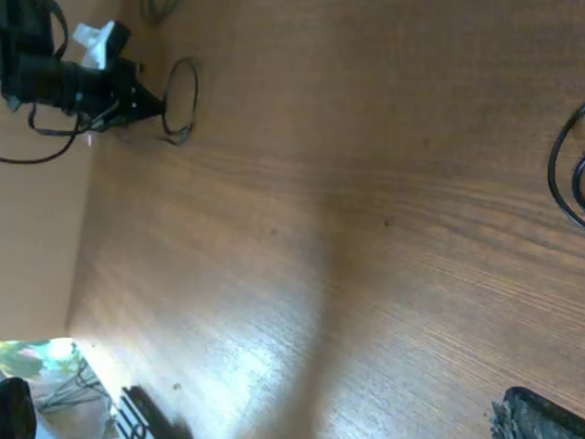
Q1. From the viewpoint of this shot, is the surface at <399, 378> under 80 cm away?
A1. yes

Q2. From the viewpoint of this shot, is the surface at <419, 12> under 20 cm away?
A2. no

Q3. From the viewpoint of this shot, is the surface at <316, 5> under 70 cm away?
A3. yes

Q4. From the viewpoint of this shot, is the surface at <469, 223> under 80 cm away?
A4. yes

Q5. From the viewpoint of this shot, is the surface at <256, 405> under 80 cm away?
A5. yes

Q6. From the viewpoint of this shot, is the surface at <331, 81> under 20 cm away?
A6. no

